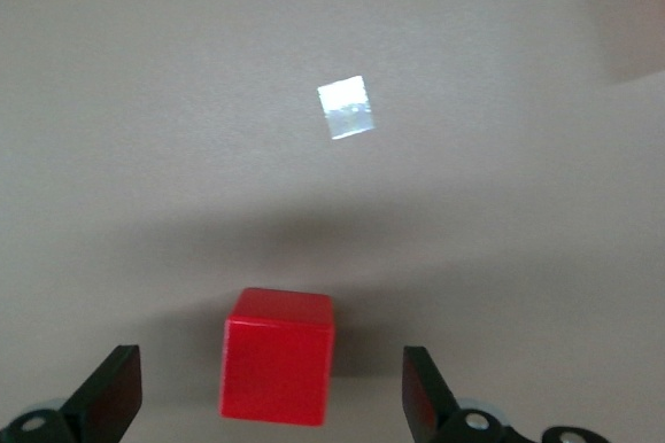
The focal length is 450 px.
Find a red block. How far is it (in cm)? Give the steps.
Location: (278, 339)
Edge pixels: (271, 422), (283, 291)
Apparent span = √((283 - 271)² + (422 - 291)²) = 132 px
Real span ≈ 6.4 cm
Depth = focal length × real span / apparent span = 450 × 6.4 / 132 = 21.8 cm
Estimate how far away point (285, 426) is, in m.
0.253
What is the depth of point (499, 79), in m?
0.241
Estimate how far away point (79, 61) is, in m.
0.243
